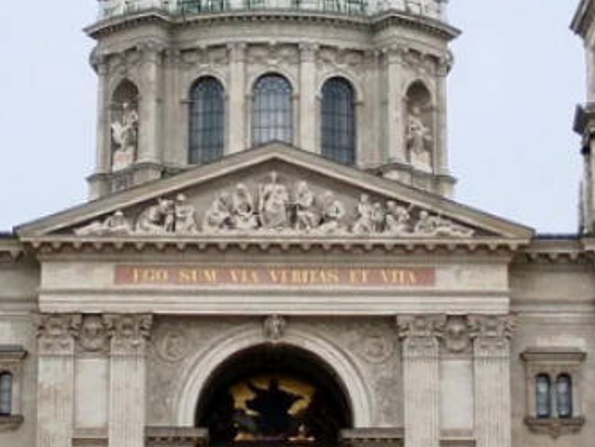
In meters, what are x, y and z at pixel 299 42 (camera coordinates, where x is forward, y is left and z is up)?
(72.93, -0.06, 6.05)

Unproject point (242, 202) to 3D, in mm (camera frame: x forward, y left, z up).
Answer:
(61035, 1542, 573)

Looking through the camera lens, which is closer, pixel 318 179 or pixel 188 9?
pixel 318 179

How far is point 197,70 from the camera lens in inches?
2898

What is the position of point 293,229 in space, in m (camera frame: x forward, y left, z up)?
(60.82, 0.10, -0.17)

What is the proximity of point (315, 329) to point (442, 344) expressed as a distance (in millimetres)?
3528

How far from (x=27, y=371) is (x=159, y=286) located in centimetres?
431

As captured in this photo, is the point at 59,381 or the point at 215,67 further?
the point at 215,67

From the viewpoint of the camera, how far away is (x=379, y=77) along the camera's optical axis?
73.7 meters

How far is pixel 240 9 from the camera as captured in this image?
72.9 m

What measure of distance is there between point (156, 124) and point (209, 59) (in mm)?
2988

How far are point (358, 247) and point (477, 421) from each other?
5.77 m

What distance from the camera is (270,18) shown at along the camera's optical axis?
239ft

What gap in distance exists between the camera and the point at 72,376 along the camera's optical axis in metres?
59.8

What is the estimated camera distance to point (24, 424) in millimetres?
60241

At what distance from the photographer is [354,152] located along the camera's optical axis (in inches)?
2873

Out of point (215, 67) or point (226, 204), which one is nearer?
point (226, 204)

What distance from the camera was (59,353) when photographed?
59935 millimetres

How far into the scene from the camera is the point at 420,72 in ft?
244

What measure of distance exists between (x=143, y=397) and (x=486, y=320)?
9630mm

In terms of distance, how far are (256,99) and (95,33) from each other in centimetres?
663
